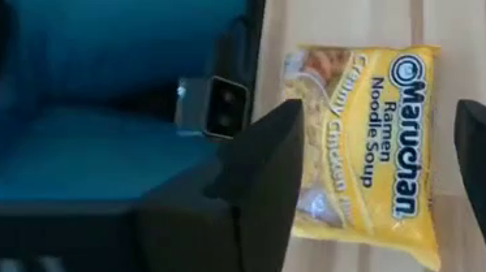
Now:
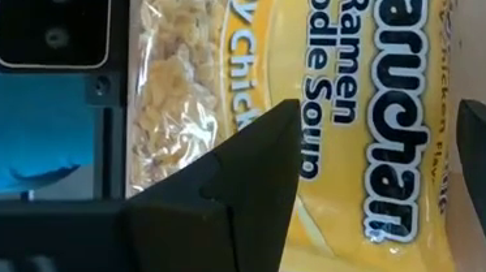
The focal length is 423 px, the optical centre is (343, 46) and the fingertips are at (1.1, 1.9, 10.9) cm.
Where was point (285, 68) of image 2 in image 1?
[356, 137]
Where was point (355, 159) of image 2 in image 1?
[389, 178]
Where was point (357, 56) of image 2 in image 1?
[391, 131]
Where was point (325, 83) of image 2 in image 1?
[375, 144]
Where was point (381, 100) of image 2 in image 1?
[401, 151]
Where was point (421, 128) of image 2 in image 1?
[419, 163]
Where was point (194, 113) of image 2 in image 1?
[308, 159]
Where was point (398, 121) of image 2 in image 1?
[408, 160]
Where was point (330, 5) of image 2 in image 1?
[379, 109]
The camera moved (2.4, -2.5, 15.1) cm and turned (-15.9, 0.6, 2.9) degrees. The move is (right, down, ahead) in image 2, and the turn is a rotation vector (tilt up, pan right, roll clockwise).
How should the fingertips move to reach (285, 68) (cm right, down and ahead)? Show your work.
Same point in image 1: (356, 137)
Lens distortion: small
Corrected for the turn = (356, 137) rotated by (15.9, -0.6, -2.9) degrees = (353, 18)
Parallax in x = 353 - 285 = 68 px
Pixels from centre = 353 - 343 = 10 px
Depth = (focal length * move right - pixels from centre * move ahead) / parallax = (423 * 2.4 - 10 * 15.1) / 68 = (1015.2 - 151) / 68 = 864.2 / 68 = 12.7 cm
Right of the camera = (x - centre x) * depth / focal length = (285 - 343) * 12.7 / 423 = -1.7 cm
Down from the camera = (y - centre y) * depth / focal length = (68 - 46) * 12.7 / 423 = 0.7 cm
Offset = (right, down, depth) - fingertips = (-1.7, 0.7, 12.7) - (1.1, 1.9, 10.9) = (-2.8, -1.2, 1.8) cm
Would closing now pinch that exact spot? no
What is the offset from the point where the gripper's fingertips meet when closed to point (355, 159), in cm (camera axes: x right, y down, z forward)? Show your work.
Same point in image 1: (389, 178)
Lens distortion: small
Corrected for the turn = (389, 178) rotated by (15.9, -0.6, -2.9) degrees = (386, 54)
Parallax in y = 54 - 159 = -105 px
Pixels from centre = 54 - 46 = 8 px
Depth = (focal length * move down - pixels from centre * move ahead) / parallax = (423 * (-2.5) - 8 * 15.1) / (-105) = (-1057.5 - 120.8) / (-105) = -1178.3 / (-105) = 11.2 cm
Right of the camera = (x - centre x) * depth / focal length = (355 - 343) * 11.2 / 423 = 0.3 cm
Down from the camera = (y - centre y) * depth / focal length = (159 - 46) * 11.2 / 423 = 3.0 cm
Offset = (right, down, depth) - fingertips = (0.3, 3.0, 11.2) - (1.1, 1.9, 10.9) = (-0.8, 1.1, 0.3) cm
Would closing now pinch that exact spot? maybe
